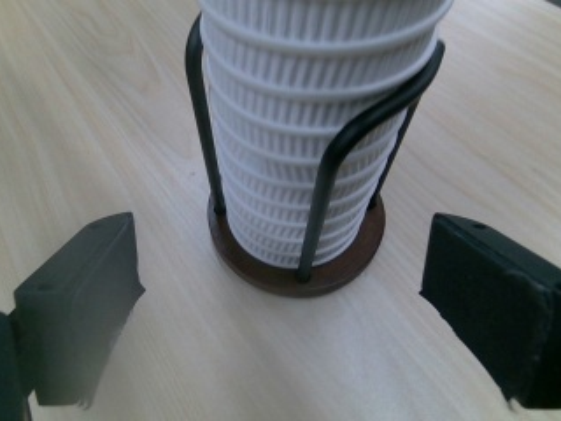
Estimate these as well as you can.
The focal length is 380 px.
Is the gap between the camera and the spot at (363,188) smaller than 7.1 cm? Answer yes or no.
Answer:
no
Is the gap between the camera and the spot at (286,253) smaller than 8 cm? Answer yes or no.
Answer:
no
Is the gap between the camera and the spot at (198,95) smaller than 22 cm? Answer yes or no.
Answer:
yes
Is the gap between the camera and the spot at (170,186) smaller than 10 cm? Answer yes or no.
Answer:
no
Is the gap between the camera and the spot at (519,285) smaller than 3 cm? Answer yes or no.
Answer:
no
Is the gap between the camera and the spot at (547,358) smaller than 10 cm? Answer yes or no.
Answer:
yes
